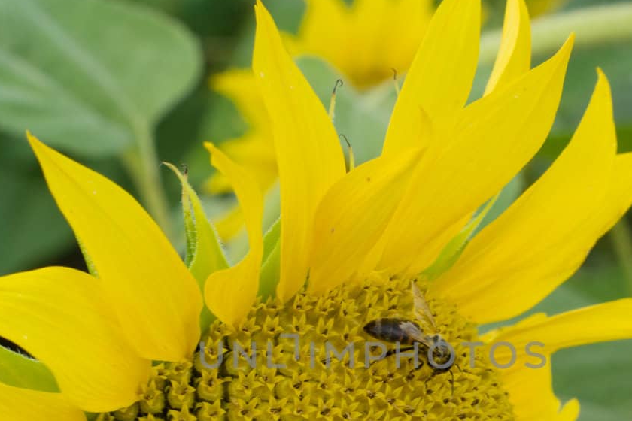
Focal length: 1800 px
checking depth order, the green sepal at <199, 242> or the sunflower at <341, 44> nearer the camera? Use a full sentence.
Comparing how far the green sepal at <199, 242> and the sunflower at <341, 44> are from the camera, the nearer is the green sepal.
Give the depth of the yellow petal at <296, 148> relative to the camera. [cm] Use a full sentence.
The distance from the camera to the yellow petal at <296, 148> is 27 centimeters.
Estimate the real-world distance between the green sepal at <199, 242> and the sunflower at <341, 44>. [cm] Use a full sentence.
A straight line from the green sepal at <199, 242> to the sunflower at <341, 44> would be 23 centimeters long.
